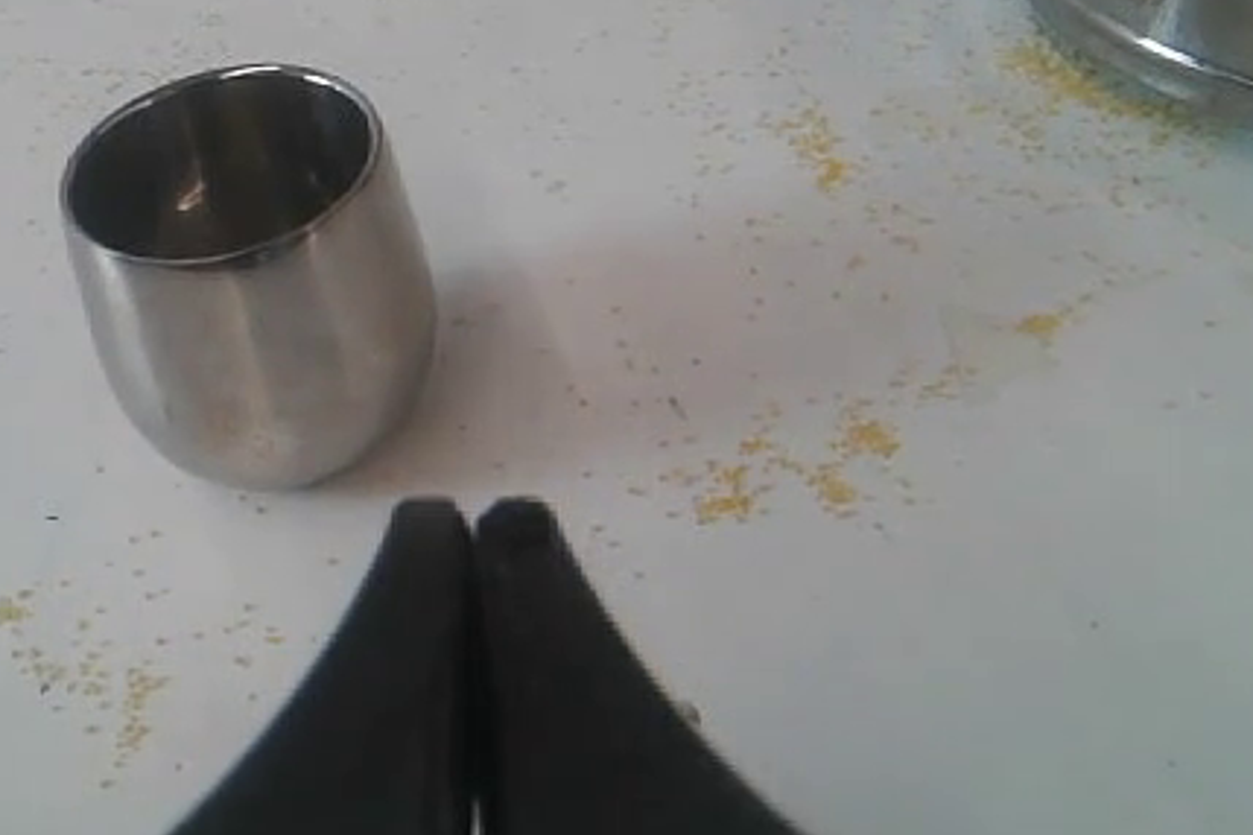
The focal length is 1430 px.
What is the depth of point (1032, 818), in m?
0.243
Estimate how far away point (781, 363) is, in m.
0.329
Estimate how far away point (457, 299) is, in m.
0.360
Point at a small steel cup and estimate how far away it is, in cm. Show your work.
Position in the image: (270, 366)
Opposite edges: (186, 78), (319, 477)
Size in the image = √((319 - 186)² + (477 - 78)²) = 421 px
Actual size ≈ 9.1 cm
Distance = focal length · actual size / size in the image = 1430 · 9.1 / 421 = 30.9 cm
